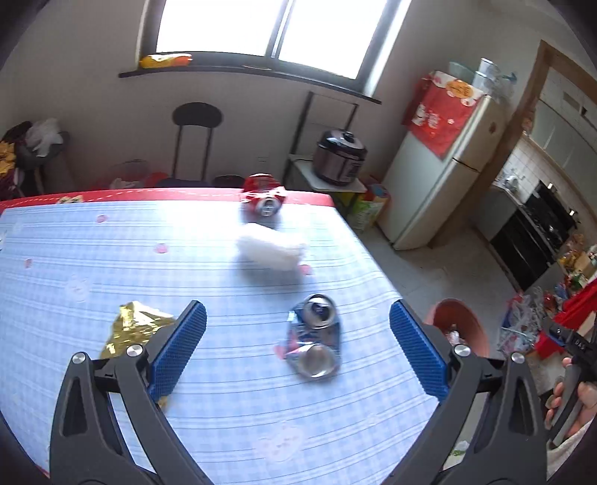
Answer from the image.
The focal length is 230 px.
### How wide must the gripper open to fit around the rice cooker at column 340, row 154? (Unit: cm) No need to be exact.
About 26 cm.

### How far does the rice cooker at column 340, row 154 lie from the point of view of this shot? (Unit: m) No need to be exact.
The rice cooker at column 340, row 154 sits about 1.12 m away.

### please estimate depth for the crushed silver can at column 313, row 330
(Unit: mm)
Estimated at 331 mm.

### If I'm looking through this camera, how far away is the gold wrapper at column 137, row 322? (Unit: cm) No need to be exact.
Its depth is about 24 cm.

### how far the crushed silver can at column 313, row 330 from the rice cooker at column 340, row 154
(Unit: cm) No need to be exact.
Approximately 99 cm.

